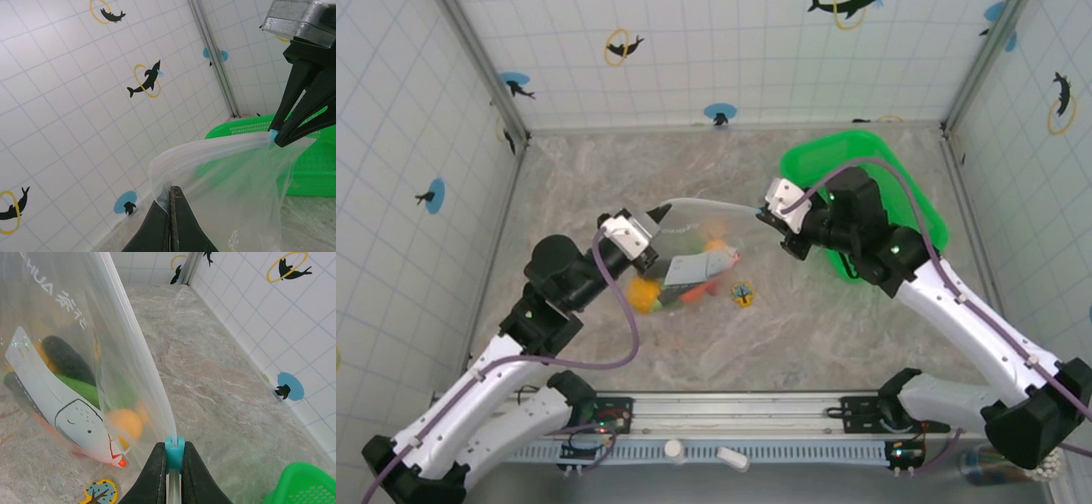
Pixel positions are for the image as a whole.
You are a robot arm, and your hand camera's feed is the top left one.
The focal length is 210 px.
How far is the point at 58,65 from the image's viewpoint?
555mm

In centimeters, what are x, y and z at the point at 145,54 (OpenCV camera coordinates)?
(-7.4, -25.2, 71.4)

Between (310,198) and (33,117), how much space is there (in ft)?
2.259

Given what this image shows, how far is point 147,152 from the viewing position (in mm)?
732

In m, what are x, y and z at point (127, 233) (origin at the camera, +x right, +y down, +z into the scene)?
(-0.116, 0.311, 0.600)

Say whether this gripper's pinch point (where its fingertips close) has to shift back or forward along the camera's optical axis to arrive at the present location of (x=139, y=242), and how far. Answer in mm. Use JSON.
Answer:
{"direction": "back", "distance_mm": 41}

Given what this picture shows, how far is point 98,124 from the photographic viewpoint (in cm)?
62.6

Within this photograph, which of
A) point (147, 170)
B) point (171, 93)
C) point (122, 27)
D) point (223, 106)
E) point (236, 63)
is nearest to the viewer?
point (122, 27)

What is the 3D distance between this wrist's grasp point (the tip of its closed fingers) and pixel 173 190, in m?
0.010

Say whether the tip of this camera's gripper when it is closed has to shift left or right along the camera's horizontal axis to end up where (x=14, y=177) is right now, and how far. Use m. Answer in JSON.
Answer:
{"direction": "left", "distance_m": 0.383}

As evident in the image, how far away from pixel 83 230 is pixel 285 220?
0.544m

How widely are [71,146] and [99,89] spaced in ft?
0.609

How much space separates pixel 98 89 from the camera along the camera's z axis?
0.622 m

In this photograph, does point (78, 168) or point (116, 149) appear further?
point (116, 149)

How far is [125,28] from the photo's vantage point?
0.665 metres

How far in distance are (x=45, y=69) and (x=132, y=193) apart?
1.497 feet

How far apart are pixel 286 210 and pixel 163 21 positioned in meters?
0.702

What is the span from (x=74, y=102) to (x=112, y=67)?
6.44 inches

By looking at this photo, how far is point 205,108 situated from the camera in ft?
2.924

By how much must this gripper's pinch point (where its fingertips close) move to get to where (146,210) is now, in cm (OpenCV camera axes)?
(-6.7, 22.9, 55.6)

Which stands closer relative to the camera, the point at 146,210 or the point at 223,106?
the point at 146,210

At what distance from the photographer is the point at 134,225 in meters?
0.614

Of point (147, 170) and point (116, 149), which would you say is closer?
point (116, 149)

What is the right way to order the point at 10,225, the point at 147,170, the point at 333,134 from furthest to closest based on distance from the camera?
1. the point at 147,170
2. the point at 333,134
3. the point at 10,225

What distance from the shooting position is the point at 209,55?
88.7 cm

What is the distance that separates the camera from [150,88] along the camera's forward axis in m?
0.729

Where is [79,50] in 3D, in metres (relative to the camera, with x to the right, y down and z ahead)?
(-0.252, -0.220, 0.586)
